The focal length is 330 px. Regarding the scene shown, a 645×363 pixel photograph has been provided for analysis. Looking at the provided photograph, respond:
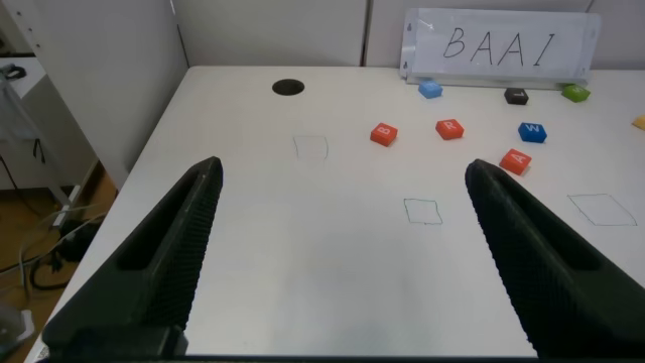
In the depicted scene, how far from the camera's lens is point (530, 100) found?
1.896ft

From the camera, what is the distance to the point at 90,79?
0.38 metres

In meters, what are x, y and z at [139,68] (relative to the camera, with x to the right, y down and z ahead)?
(-0.271, -0.172, 0.495)

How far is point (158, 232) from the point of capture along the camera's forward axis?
88 millimetres

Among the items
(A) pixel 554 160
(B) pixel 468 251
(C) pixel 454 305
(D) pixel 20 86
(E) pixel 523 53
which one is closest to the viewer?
(C) pixel 454 305

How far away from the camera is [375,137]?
48.3 cm

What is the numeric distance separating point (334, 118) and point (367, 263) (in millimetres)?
265

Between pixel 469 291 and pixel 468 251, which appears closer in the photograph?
pixel 469 291

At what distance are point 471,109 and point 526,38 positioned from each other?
179 millimetres

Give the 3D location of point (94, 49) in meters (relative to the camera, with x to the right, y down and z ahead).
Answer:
(-0.268, -0.158, 0.389)

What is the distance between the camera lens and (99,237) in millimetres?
363

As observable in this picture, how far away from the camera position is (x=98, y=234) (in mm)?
365

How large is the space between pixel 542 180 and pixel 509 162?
49mm

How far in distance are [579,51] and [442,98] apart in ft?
0.88

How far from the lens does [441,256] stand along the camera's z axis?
1.159ft

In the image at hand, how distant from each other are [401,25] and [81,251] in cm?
121.4

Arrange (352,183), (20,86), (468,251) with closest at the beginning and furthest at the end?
(468,251) → (352,183) → (20,86)

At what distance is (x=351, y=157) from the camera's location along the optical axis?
464 mm

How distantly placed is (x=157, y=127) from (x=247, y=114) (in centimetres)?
14.0

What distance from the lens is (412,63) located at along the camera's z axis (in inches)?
23.67

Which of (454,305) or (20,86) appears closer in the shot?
(454,305)

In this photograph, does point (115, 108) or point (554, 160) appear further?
point (554, 160)

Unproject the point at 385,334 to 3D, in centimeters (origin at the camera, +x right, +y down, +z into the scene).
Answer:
(6.3, 14.0, 29.5)
